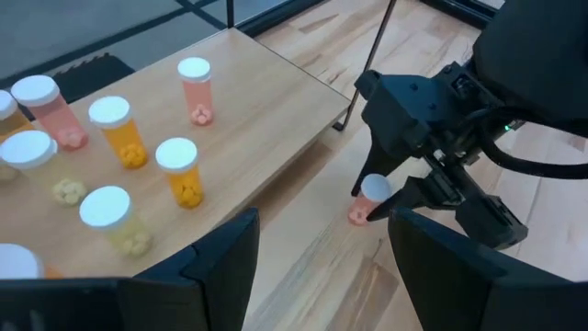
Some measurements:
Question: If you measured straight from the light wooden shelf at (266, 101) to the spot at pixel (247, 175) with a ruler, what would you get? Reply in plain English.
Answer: Somewhere around 3.9 inches.

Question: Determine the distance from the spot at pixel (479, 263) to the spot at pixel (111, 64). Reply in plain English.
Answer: About 75.6 inches apart.

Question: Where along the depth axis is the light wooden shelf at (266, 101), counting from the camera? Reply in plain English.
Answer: The camera is 12.9 inches from the light wooden shelf at (266, 101).

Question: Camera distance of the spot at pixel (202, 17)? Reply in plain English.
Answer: The camera is 76.1 inches from the spot at pixel (202, 17).

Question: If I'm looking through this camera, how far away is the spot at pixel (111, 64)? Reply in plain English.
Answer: Close to 62.2 inches.

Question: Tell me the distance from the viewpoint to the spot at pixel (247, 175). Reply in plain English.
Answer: 10.6 inches, roughly.

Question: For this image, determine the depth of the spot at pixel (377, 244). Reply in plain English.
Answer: I'd say 11.8 inches.

